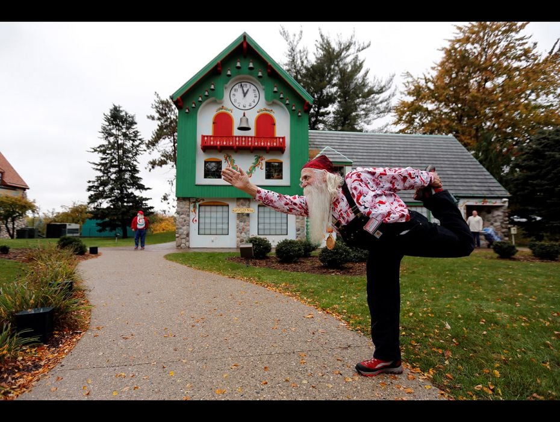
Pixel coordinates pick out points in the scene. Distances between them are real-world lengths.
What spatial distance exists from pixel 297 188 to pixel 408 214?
13743 millimetres

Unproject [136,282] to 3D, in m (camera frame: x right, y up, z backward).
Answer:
(-3.50, -1.74, -7.19)

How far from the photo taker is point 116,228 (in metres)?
23.9

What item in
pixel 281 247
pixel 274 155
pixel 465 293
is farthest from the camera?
pixel 274 155

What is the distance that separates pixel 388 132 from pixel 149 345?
93.6 ft

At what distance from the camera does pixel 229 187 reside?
15688mm

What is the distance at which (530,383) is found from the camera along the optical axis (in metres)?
2.68

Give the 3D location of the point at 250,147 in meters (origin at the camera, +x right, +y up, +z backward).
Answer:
(-1.57, 3.32, -15.43)

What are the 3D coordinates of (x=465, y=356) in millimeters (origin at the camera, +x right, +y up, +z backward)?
(2046, -1604, -3246)

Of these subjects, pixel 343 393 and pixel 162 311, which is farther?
pixel 162 311

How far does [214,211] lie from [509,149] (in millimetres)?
21270

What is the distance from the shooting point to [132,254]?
1245cm

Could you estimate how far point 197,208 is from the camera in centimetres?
1583

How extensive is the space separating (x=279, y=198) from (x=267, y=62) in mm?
15025

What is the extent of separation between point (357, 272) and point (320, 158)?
608 cm

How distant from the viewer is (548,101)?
22.3 m

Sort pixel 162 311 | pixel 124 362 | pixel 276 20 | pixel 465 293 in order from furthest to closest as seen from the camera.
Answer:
pixel 465 293 → pixel 162 311 → pixel 124 362 → pixel 276 20

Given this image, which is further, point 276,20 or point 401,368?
point 401,368

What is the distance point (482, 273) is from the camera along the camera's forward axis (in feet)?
26.2

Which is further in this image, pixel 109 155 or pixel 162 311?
pixel 109 155

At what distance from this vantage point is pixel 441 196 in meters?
2.54

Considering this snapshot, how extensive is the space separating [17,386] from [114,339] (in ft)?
3.78

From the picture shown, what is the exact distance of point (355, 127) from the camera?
26.7 metres
